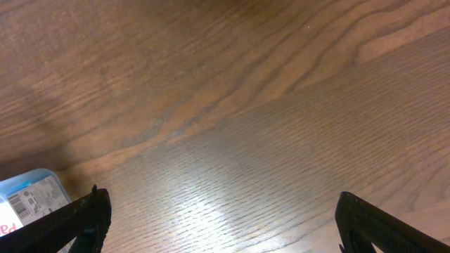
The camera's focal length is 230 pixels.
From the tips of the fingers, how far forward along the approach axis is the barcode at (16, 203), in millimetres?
85 mm
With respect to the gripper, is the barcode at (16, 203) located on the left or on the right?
left
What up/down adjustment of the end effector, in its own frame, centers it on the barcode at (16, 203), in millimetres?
down: 79 mm
